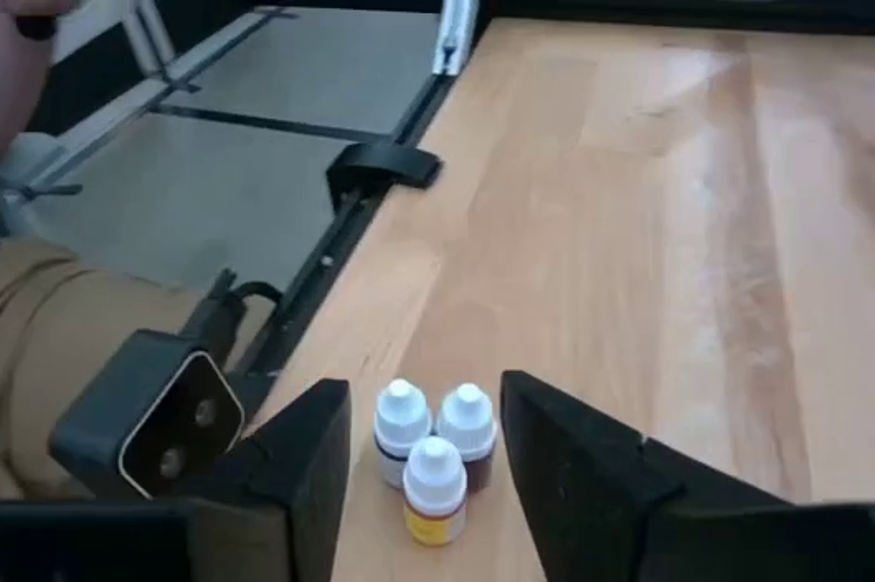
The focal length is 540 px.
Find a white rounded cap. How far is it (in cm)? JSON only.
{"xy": [403, 417], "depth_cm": 15.1}
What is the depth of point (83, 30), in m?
1.97
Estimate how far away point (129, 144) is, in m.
2.04
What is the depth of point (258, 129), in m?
2.02
